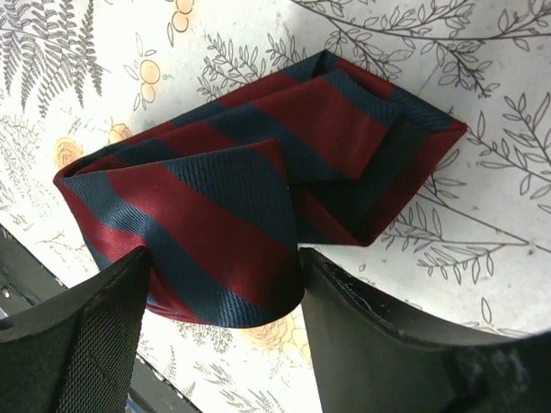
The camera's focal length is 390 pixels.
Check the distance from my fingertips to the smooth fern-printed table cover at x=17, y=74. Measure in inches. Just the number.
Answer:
7.7
